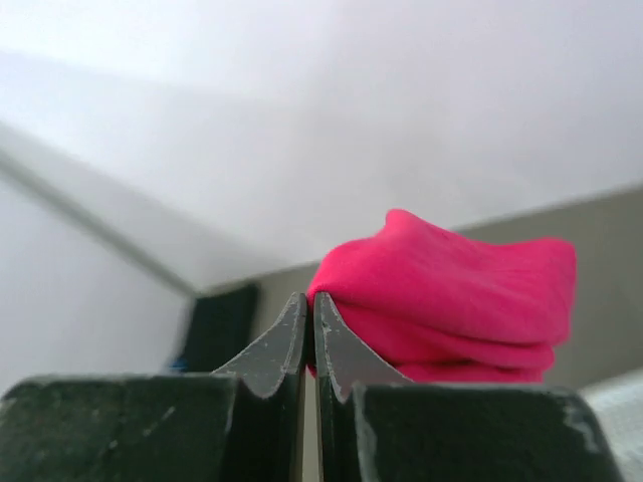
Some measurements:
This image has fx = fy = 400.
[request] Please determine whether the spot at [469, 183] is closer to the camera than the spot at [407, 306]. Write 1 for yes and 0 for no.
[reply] 0
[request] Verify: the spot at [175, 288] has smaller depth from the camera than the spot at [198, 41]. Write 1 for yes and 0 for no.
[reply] 0
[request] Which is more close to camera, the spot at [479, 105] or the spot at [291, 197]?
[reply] spot at [479, 105]
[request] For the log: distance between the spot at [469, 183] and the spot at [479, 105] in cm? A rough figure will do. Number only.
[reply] 16
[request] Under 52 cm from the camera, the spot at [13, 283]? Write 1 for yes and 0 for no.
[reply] 0
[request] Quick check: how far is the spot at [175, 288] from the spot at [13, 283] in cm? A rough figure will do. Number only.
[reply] 40
